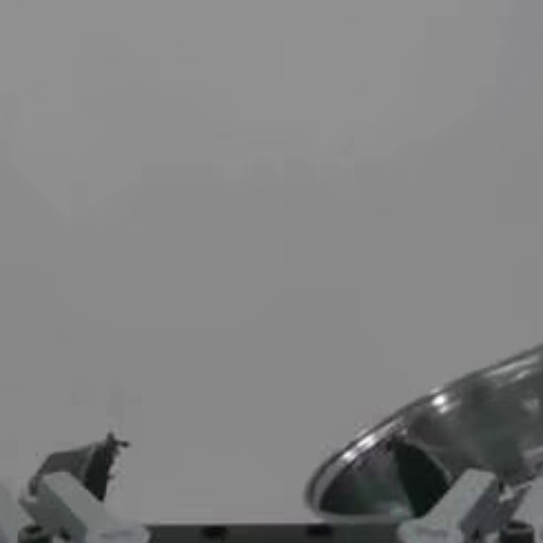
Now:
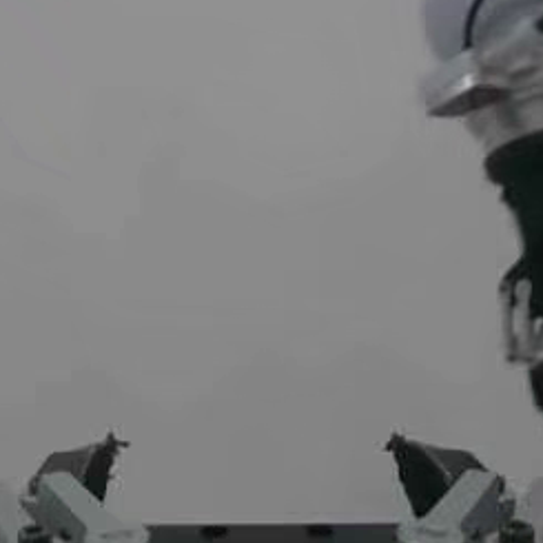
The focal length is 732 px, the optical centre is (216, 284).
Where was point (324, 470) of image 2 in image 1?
[275, 352]
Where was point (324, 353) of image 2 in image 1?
[271, 240]
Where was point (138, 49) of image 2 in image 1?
out of view
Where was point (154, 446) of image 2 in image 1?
[109, 338]
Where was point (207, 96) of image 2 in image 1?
out of view
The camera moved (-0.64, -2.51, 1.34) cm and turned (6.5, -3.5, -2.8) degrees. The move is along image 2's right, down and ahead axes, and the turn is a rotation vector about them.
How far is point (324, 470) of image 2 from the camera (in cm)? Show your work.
Match in image 1: (275, 352)
Lens distortion: small
Without the rotation = (275, 352) rotated by (-6.5, 3.5, 2.8) degrees = (316, 442)
Shift in y = 442 - 470 = -28 px
Pixels from centre = 442 - 284 = 158 px
Depth = (focal length * move down - pixels from centre * move ahead) / shift = (732 * (-2.51) - 158 * 1.34) / (-28) = (-1837.32 - 211.72) / (-28) = -2049.04 / (-28) = 73.2 cm
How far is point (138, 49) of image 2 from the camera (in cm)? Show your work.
Match in image 1: out of view, so can't triangulate
Depth by eye ≈ 77.3 cm
